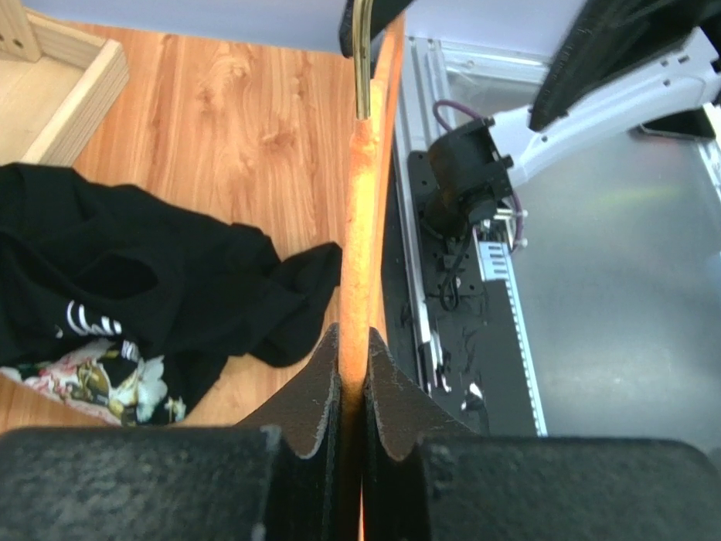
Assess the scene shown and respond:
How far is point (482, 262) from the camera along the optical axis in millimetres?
612

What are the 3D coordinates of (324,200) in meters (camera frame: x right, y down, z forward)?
(-0.043, -0.083, 0.601)

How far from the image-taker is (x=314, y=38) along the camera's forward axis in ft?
2.32

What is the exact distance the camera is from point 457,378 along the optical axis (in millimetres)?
543

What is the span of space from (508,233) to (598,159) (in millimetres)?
224

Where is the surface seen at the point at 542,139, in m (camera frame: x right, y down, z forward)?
(0.175, -0.127, 0.486)

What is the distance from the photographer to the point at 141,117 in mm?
590

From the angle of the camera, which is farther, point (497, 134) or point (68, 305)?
point (497, 134)

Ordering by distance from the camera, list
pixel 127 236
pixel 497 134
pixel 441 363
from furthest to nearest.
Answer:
pixel 441 363 > pixel 497 134 > pixel 127 236

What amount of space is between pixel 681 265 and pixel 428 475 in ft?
2.58

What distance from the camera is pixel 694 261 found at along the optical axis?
2.288 ft

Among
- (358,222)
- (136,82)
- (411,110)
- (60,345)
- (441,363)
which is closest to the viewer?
(358,222)

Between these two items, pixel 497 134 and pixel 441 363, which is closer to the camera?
pixel 497 134

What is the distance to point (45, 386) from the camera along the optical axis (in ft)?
1.27

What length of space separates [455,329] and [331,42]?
17.59 inches

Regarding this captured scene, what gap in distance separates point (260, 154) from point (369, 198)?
522 millimetres

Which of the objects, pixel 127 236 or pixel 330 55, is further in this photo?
pixel 330 55

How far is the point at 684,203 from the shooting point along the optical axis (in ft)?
2.43

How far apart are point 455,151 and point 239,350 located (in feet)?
0.93

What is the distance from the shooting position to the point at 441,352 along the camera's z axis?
0.55 metres

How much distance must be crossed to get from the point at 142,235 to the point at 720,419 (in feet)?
2.24

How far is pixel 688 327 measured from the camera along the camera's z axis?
647 mm

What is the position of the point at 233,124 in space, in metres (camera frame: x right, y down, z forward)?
(-0.156, -0.179, 0.616)
